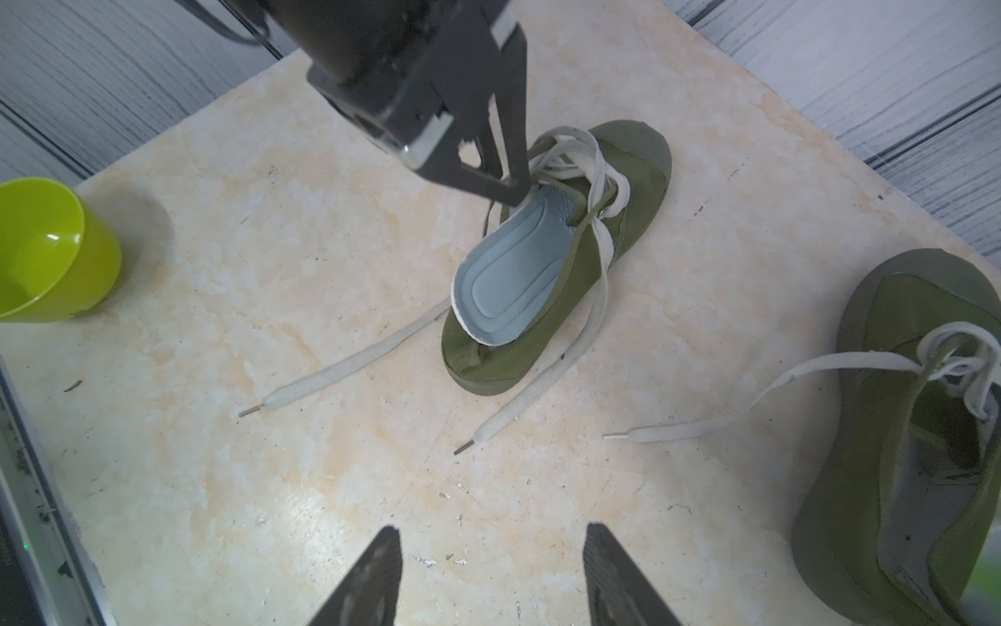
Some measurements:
Before I do anything, I need to know how wide the insole at pixel column 509, row 272 is. Use cm. Digits only.
5.4
I'd like the real length of the insole at pixel column 509, row 272, please. Use cm. Digits only.
11.4
Depth-wise, which is further back, the lime-green cup or the shoe at pixel column 891, row 527?
lime-green cup
